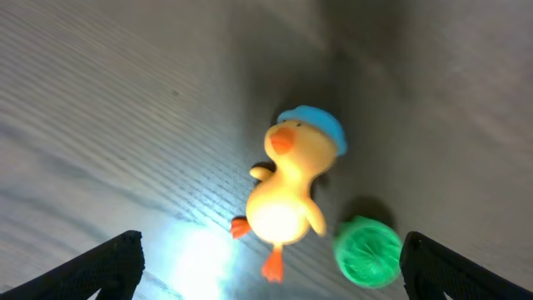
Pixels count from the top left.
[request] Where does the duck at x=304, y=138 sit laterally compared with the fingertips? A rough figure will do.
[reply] About 1 inch right, I think.
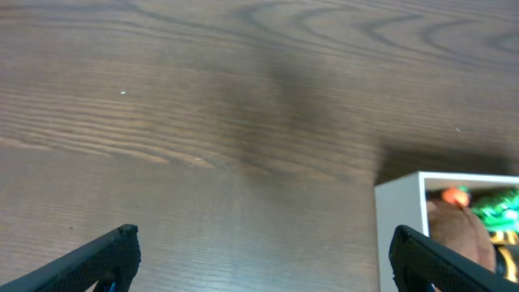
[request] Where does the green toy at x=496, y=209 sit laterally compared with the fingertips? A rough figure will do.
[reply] About 9 inches right, I think.
